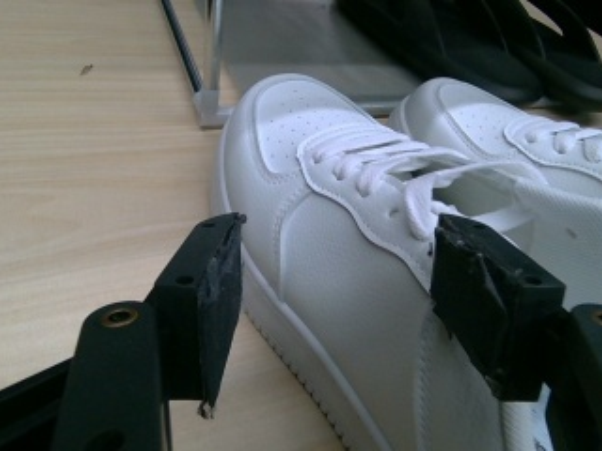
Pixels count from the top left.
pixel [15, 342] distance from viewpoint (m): 0.165
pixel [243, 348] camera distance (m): 0.182
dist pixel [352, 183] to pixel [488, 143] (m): 0.115
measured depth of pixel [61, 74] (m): 0.281
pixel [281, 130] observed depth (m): 0.194
